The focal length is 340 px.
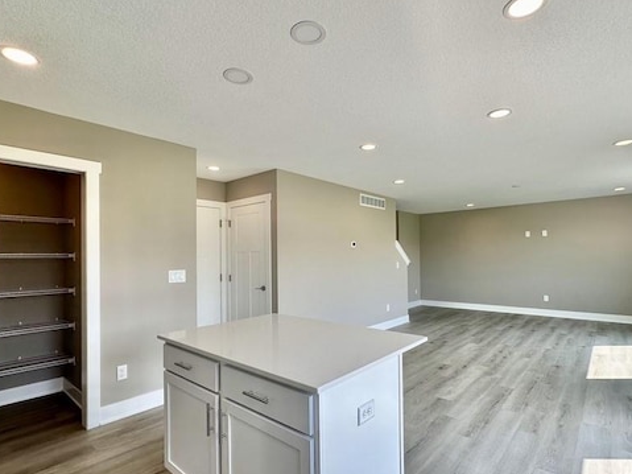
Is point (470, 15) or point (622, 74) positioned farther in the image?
point (622, 74)

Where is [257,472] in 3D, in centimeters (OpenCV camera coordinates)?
(-24, 99, 139)

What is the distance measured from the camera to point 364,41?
5.81 ft

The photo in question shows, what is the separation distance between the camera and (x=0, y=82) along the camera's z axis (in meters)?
2.21

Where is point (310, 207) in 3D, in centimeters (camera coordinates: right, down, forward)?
(-7, -39, 478)

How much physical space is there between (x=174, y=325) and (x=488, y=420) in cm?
291

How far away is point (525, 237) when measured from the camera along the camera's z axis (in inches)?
292

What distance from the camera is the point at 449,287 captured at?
844cm

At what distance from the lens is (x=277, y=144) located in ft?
11.1

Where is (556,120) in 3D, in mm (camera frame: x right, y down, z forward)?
(1971, -943, 2782)

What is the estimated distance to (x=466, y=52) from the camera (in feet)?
6.13

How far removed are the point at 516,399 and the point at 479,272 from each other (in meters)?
5.36

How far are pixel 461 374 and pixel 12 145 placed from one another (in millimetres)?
4546

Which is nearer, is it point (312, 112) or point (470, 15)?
point (470, 15)

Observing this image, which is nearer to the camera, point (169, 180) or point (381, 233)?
point (169, 180)

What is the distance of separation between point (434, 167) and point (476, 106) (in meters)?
1.76

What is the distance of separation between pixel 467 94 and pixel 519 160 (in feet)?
6.83

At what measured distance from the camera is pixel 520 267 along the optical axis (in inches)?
293

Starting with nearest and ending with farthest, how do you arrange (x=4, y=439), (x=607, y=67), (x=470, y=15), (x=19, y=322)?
1. (x=470, y=15)
2. (x=607, y=67)
3. (x=4, y=439)
4. (x=19, y=322)

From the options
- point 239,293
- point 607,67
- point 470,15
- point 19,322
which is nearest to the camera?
point 470,15

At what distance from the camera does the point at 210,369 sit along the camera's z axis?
162cm

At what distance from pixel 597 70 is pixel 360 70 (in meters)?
1.40

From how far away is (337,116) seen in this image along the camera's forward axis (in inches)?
107
